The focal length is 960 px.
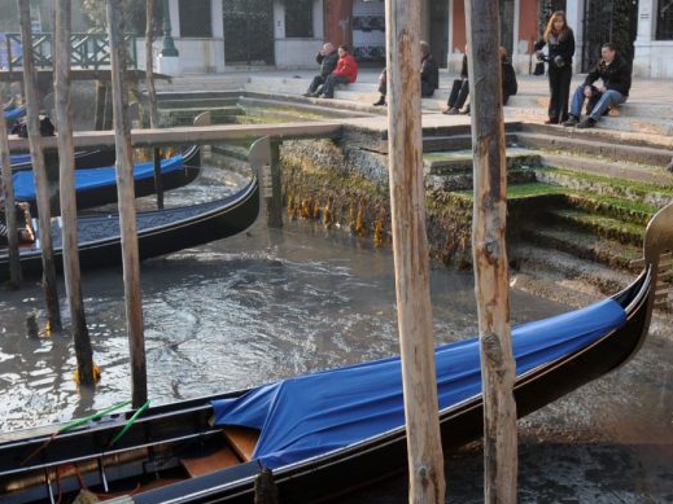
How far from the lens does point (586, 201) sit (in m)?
7.34

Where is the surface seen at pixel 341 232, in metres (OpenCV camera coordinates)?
(0.05, -0.20, 9.82)

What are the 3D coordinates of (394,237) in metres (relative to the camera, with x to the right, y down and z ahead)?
(0.16, -0.04, 2.58)

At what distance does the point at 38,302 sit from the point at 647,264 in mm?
4927

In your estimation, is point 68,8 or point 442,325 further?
point 442,325

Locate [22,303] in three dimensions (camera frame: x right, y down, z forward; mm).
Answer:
(-2430, 402, 7626)

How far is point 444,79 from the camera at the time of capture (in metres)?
14.1

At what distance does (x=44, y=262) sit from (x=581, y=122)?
4890mm

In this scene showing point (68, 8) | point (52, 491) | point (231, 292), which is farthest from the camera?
point (231, 292)

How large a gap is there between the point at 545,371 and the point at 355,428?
38.6 inches

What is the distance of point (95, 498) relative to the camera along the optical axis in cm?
402

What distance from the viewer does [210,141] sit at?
31.5 feet

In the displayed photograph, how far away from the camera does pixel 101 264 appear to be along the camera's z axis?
8.37 m

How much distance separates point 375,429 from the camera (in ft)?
13.6

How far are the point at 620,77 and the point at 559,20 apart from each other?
0.79 meters

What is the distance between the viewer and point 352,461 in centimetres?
410

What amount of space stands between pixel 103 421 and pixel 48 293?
103 inches

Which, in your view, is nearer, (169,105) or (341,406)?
(341,406)

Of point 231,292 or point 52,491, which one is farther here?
point 231,292

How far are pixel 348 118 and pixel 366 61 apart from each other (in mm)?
8582

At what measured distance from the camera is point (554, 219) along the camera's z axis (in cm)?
747

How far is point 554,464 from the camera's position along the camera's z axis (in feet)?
15.1

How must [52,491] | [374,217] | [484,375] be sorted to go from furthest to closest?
[374,217]
[52,491]
[484,375]
